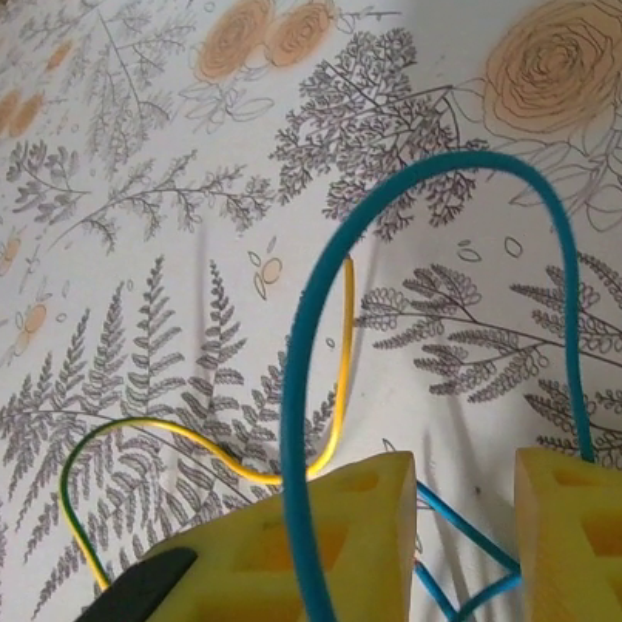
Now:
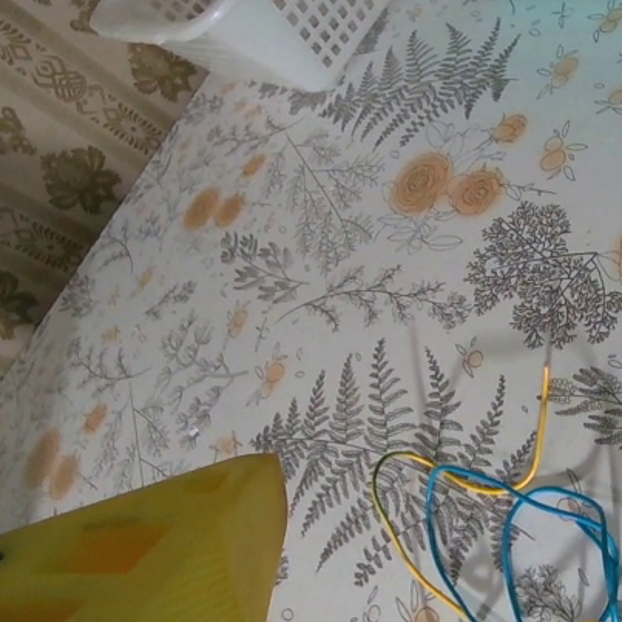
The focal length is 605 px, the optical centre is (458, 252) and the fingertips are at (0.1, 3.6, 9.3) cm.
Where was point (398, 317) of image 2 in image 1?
[184, 222]
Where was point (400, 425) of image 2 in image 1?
[165, 381]
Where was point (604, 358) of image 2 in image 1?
[452, 248]
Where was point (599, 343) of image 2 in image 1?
[446, 224]
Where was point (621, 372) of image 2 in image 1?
[477, 268]
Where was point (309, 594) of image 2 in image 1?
out of view
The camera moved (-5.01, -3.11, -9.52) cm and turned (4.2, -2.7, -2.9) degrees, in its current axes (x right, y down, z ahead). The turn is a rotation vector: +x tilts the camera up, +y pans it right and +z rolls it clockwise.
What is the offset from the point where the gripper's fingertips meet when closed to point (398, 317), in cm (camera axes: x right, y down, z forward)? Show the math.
Same point in image 1: (184, 222)
Lens distortion: small
Corrected for the turn = (184, 222) rotated by (-4.2, 2.7, 2.9) degrees = (219, 254)
Shift in x = 219 - 398 = -179 px
Pixels from centre = 219 - 458 = -239 px
Depth = (focal length * move right - pixels from centre * move ahead) / shift = (605 * (-5.01) - (-239) * (-9.52)) / (-179) = (-3031.05 - 2275.28) / (-179) = -5306.33 / (-179) = 29.6 cm
Right of the camera = (x - centre x) * depth / focal length = (398 - 458) * 29.6 / 605 = -2.9 cm
Down from the camera = (y - centre y) * depth / focal length = (317 - 252) * 29.6 / 605 = 3.2 cm
Offset = (right, down, depth) - fingertips = (-2.9, 3.2, 29.6) - (0.1, 3.6, 9.3) = (-3.0, -0.4, 20.3) cm
If I closed now, would that point be between the fingertips? no
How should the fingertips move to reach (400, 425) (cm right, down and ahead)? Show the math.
Same point in image 1: (165, 381)
Lens distortion: small
Corrected for the turn = (165, 381) rotated by (-4.2, 2.7, 2.9) degrees = (188, 410)
Shift in x = 188 - 400 = -212 px
Pixels from centre = 188 - 458 = -270 px
Depth = (focal length * move right - pixels from centre * move ahead) / shift = (605 * (-5.01) - (-270) * (-9.52)) / (-212) = (-3031.05 - 2570.4) / (-212) = -5601.45 / (-212) = 26.4 cm
Right of the camera = (x - centre x) * depth / focal length = (400 - 458) * 26.4 / 605 = -2.5 cm
Down from the camera = (y - centre y) * depth / focal length = (425 - 252) * 26.4 / 605 = 7.5 cm
Offset = (right, down, depth) - fingertips = (-2.5, 7.5, 26.4) - (0.1, 3.6, 9.3) = (-2.6, 3.9, 17.1) cm
If I closed now, would that point be between the fingertips? no
